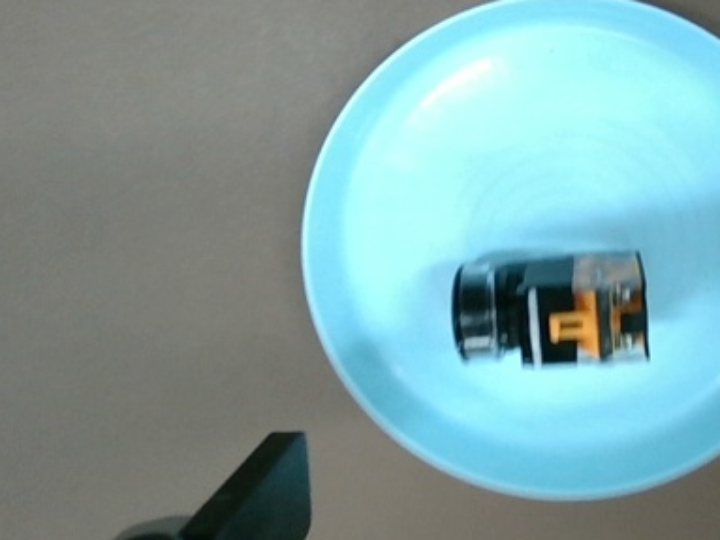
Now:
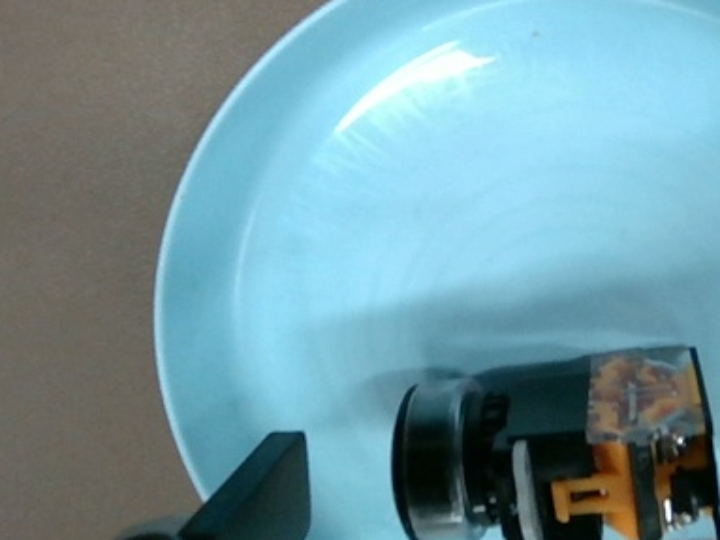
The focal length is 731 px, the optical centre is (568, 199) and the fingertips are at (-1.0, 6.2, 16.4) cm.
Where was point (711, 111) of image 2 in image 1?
[655, 105]
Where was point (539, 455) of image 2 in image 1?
[542, 298]
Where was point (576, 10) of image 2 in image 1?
[576, 38]
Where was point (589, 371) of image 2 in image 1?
[573, 260]
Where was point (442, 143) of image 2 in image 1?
[487, 116]
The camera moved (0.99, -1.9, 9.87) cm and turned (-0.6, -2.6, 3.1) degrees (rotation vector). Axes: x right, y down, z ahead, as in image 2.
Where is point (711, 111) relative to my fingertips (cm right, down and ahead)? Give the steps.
Same point in image 1: (655, 105)
Lens distortion: small
Corrected for the turn = (655, 105) rotated by (0.6, 2.6, -3.1) degrees = (684, 91)
Shift in x = 684 − 711 = -27 px
Pixels from centre = 684 − 568 = 116 px
Depth = (focal length × move right − pixels from centre × move ahead) / shift = (731 × 0.99 − 116 × 9.87) / (-27) = (723.69 − 1144.92) / (-27) = -421.23 / (-27) = 15.6 cm
Right of the camera = (x − centre x) × depth / focal length = (711 − 568) × 15.6 / 731 = 3.1 cm
Down from the camera = (y − centre y) × depth / focal length = (111 − 199) × 15.6 / 731 = -1.9 cm
From the fingertips = (right, down, depth) − fingertips = (3.1, -1.9, 15.6) − (-1.0, 6.2, 16.4) = (4.1, -8.1, -0.8) cm
If I closed now, would that point be between the fingertips? no
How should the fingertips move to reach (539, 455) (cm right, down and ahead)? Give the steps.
Same point in image 1: (542, 298)
Lens distortion: small
Corrected for the turn = (542, 298) rotated by (0.6, 2.6, -3.1) degrees = (580, 291)
Shift in y = 291 − 455 = -164 px
Pixels from centre = 291 − 199 = 92 px
Depth = (focal length × move down − pixels from centre × move ahead) / shift = (731 × (-1.9) − 92 × 9.87) / (-164) = (-1388.9 − 908.04) / (-164) = -2296.94 / (-164) = 14.0 cm
Right of the camera = (x − centre x) × depth / focal length = (539 − 568) × 14.0 / 731 = -0.6 cm
Down from the camera = (y − centre y) × depth / focal length = (455 − 199) × 14.0 / 731 = 4.9 cm
From the fingertips = (right, down, depth) − fingertips = (-0.6, 4.9, 14.0) − (-1.0, 6.2, 16.4) = (0.4, -1.3, -2.4) cm
If I closed now, would that point be between the fingertips? maybe
